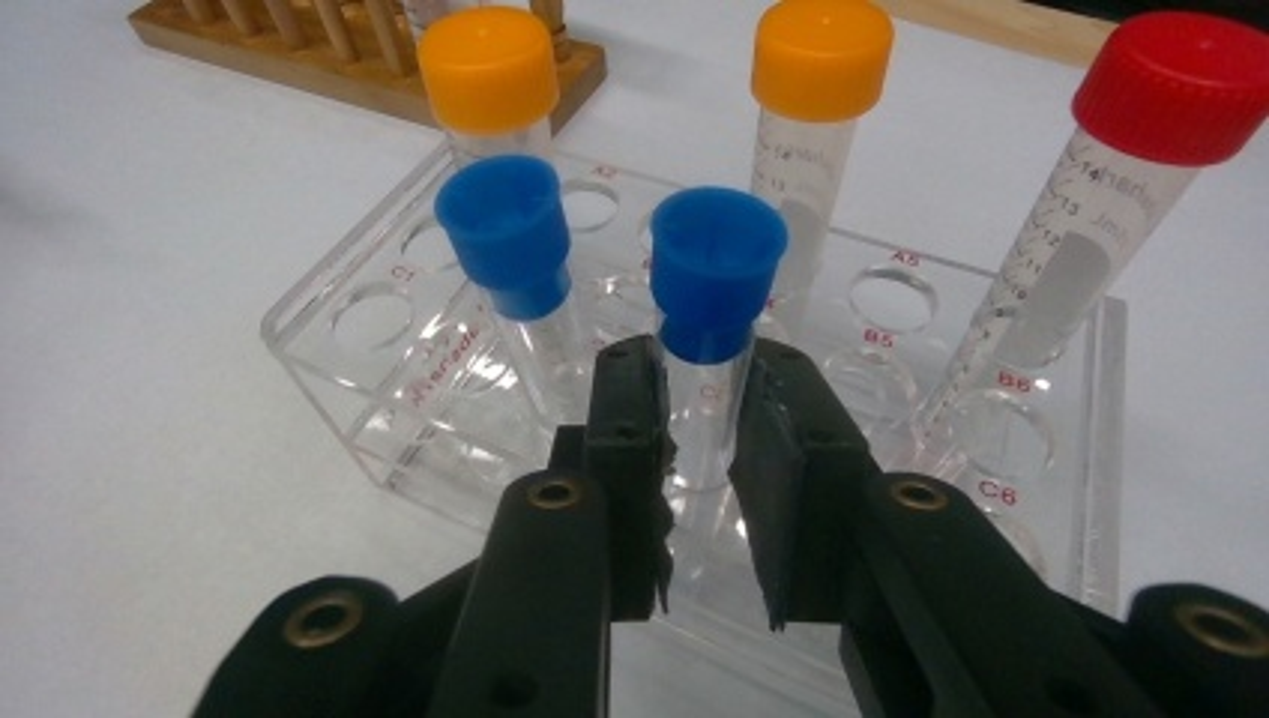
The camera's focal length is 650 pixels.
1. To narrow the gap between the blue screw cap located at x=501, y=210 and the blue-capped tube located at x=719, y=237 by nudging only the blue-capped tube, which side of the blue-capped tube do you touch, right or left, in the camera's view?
Right
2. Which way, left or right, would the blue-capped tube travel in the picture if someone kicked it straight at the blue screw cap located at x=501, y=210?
Left
